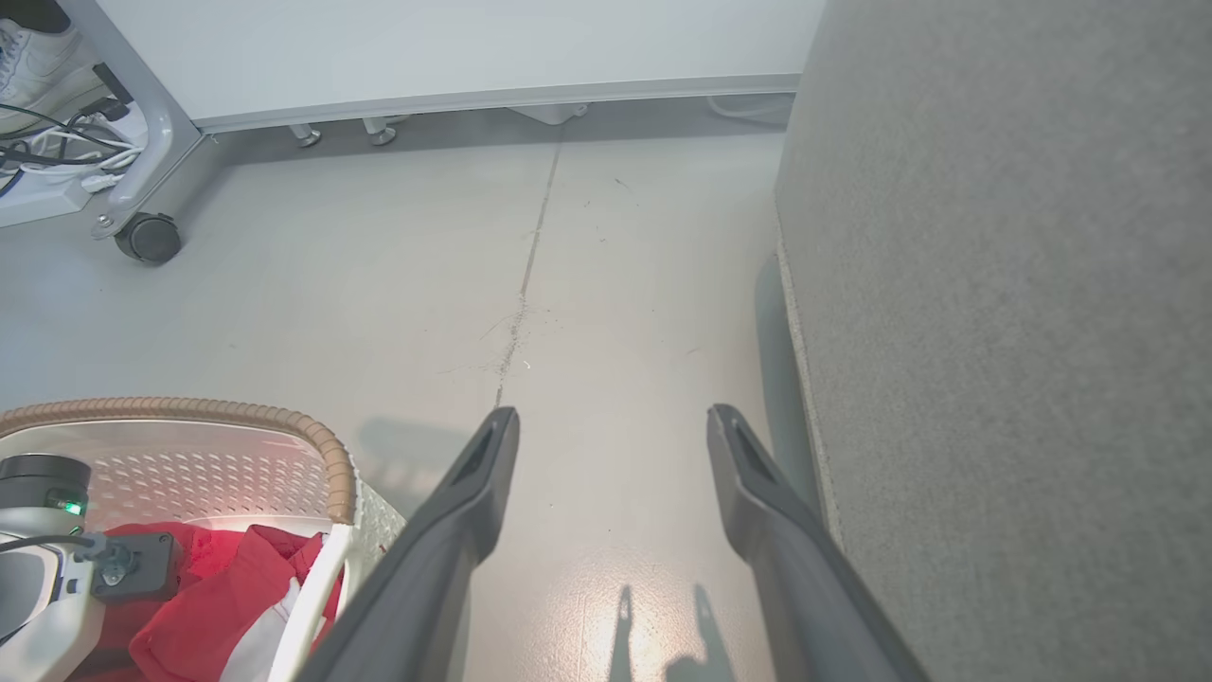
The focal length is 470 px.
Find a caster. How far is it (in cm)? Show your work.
Position in the image: (148, 236)
Opposite edges: (132, 258), (171, 217)
Span in pixels = √((171 − 132)² + (258 − 217)²) = 57 px
Actual span ≈ 6.2 cm
Distance = focal length × actual span / span in pixels = 470 × 6.2 / 57 = 51.1 cm
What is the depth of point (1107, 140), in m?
0.091
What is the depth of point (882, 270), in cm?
17.8
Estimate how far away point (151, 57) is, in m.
0.502
